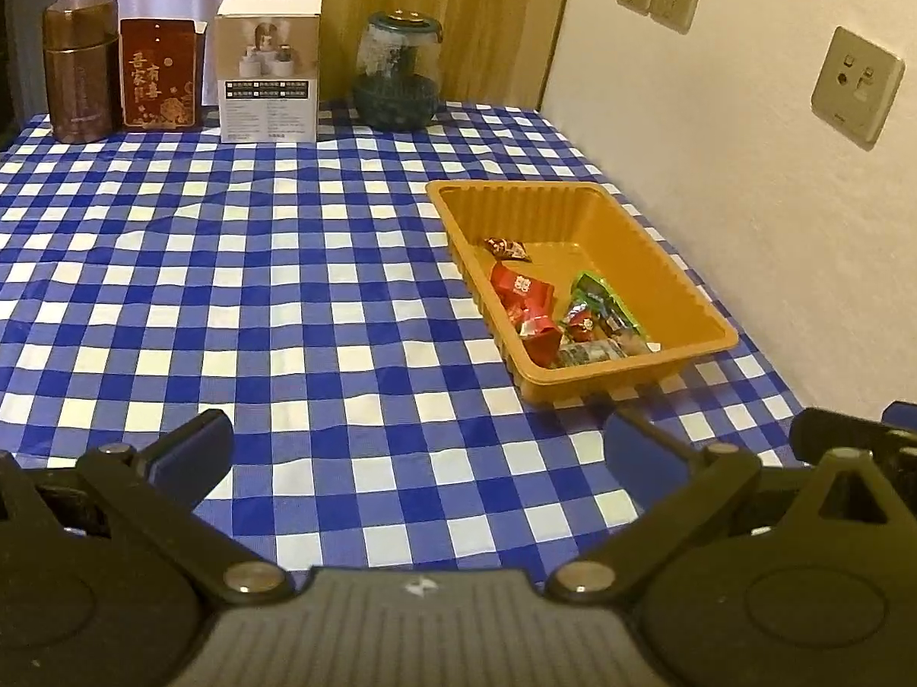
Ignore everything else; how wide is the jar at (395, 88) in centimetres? 12.1
